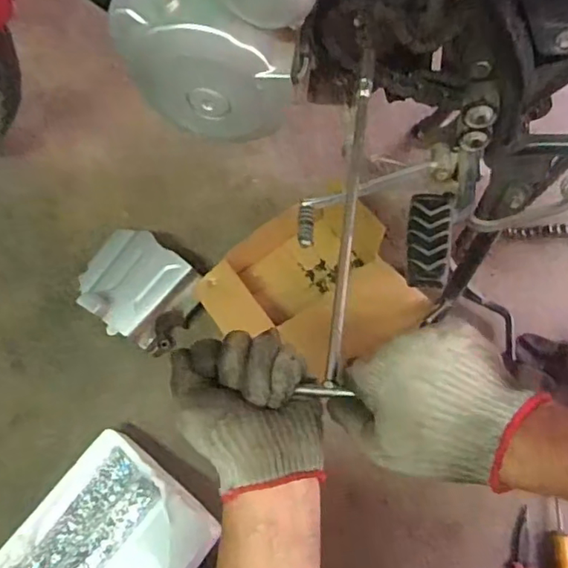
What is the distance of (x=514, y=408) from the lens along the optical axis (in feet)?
0.960

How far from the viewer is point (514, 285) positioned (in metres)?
0.796

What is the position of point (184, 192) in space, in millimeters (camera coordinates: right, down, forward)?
(-155, -145, 903)

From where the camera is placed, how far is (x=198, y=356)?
395 millimetres

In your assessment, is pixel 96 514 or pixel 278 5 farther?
pixel 96 514

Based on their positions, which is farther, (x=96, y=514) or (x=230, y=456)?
(x=96, y=514)

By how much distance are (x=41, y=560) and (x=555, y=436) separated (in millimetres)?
656

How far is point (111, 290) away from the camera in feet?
2.491

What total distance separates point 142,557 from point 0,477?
0.244m

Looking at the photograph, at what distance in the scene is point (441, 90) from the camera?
20.98 inches

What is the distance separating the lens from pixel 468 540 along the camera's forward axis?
0.669 m

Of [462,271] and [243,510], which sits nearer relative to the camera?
[243,510]

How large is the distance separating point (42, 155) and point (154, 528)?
24.30 inches

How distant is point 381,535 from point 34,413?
0.510m

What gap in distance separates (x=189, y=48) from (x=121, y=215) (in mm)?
503

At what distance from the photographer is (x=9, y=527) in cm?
73.6

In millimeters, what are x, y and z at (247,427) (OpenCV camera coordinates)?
(-23, 92, 342)

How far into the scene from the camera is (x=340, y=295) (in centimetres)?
39.9

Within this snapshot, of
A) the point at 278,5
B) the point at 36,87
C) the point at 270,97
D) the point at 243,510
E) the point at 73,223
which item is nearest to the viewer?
the point at 243,510

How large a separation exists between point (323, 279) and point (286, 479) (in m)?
0.497

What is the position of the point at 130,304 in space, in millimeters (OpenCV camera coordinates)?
(-203, 30, 749)

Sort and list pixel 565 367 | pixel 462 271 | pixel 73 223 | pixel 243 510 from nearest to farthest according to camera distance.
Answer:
1. pixel 243 510
2. pixel 462 271
3. pixel 565 367
4. pixel 73 223

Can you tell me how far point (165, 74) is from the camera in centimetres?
45.8
